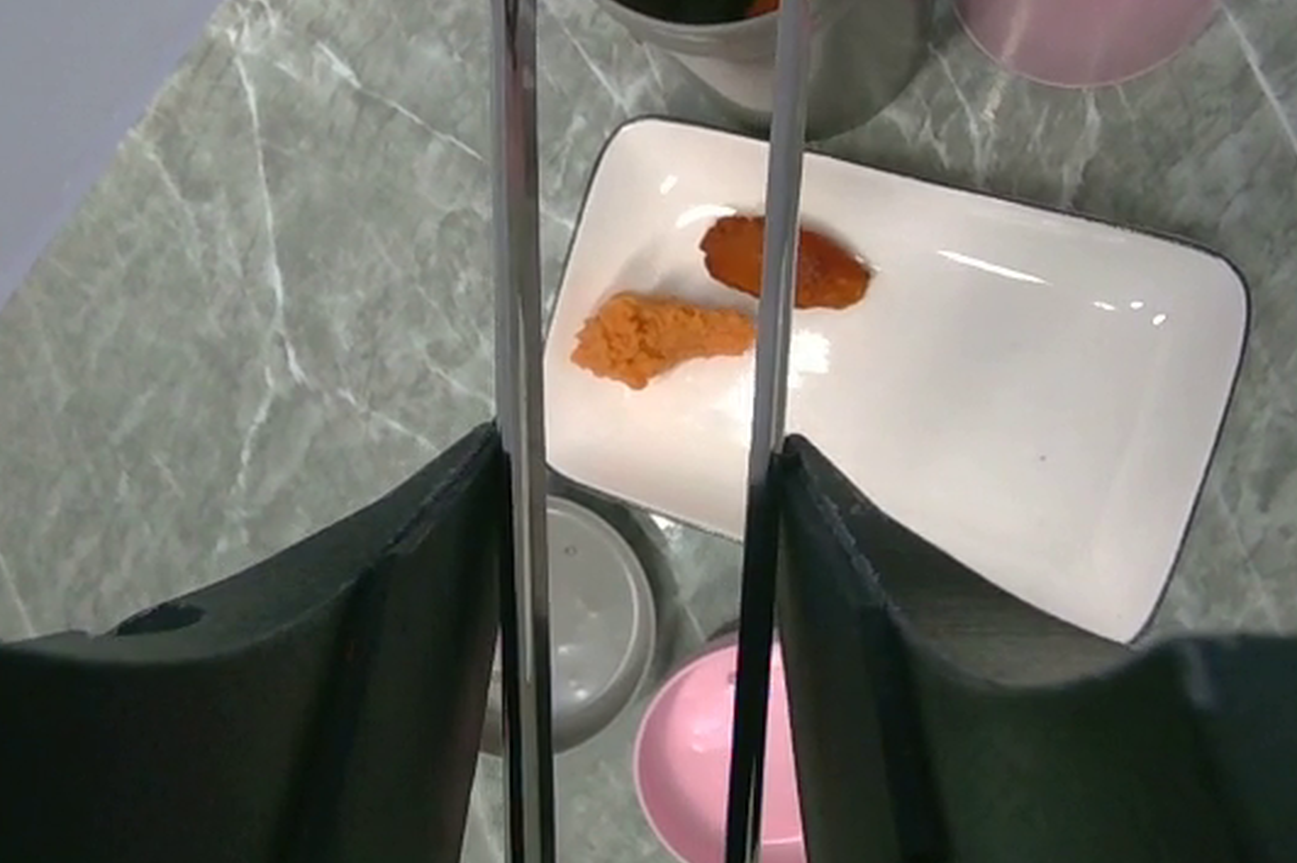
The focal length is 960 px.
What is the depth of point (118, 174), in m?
0.489
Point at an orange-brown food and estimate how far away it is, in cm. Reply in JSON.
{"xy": [639, 335], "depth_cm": 37.2}
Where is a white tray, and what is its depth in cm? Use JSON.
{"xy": [1022, 388], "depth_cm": 36.8}
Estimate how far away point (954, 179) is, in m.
0.382
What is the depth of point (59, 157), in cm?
46.9
